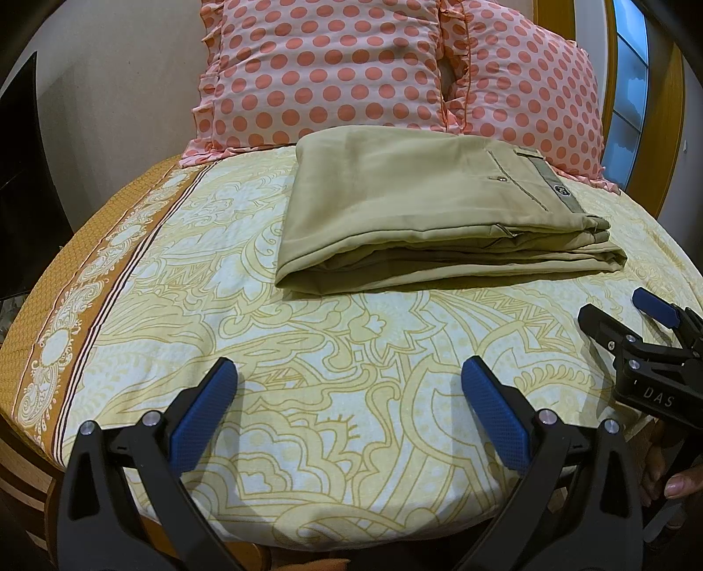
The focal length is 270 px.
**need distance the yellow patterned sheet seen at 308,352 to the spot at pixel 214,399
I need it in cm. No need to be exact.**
5 cm

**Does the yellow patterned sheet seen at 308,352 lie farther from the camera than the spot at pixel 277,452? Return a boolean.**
True

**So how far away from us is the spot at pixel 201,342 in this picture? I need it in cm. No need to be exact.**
12 cm

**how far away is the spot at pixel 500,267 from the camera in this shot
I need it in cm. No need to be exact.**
15 cm

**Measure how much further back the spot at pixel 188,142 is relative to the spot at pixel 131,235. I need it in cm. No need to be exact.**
24 cm

